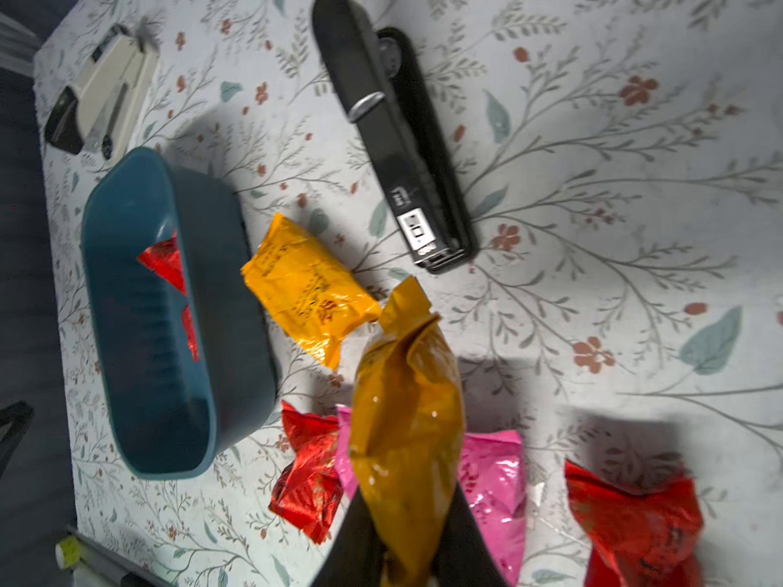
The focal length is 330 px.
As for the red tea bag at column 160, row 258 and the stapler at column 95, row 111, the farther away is the stapler.
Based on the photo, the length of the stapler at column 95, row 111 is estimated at 0.135 m.
